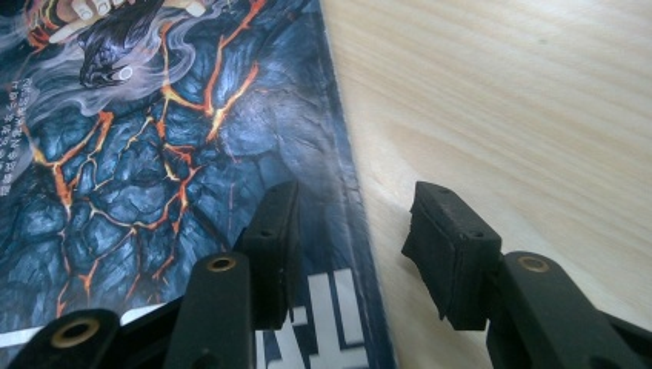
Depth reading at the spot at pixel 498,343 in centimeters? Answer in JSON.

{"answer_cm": 6.5}

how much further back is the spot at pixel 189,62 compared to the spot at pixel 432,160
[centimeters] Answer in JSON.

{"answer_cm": 2.6}

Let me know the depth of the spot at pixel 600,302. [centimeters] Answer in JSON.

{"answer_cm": 10.1}

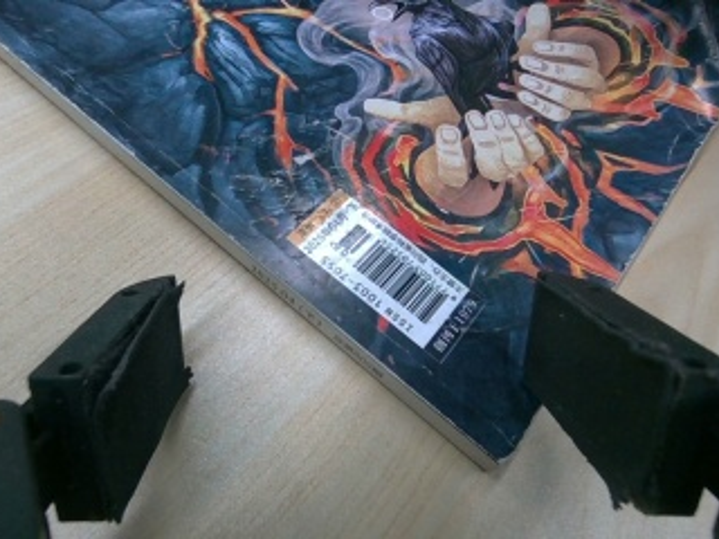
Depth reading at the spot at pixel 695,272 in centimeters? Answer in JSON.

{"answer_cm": 13.8}

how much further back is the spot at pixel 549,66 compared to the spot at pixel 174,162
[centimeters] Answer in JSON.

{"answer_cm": 4.3}

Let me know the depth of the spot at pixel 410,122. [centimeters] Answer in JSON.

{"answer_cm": 13.6}

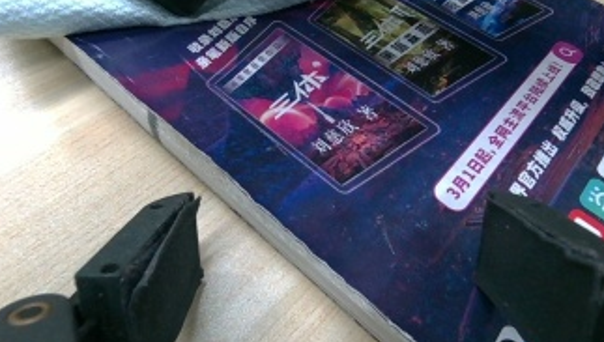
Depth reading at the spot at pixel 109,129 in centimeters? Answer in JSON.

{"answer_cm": 12.6}

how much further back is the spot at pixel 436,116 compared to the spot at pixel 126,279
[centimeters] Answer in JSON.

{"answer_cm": 6.9}

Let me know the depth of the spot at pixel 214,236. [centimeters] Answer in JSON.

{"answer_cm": 11.0}

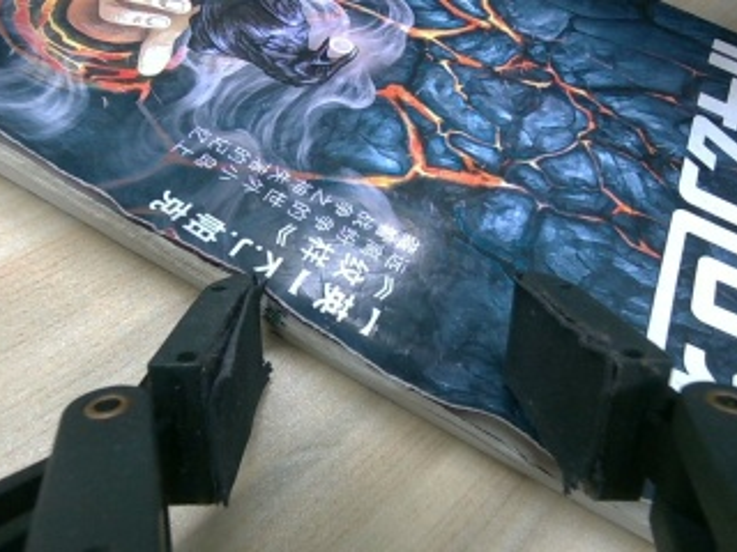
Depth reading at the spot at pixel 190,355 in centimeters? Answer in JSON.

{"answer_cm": 6.6}

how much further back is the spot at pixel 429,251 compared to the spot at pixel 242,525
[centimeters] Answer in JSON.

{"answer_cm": 2.7}

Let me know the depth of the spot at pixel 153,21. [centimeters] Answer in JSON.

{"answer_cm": 14.0}

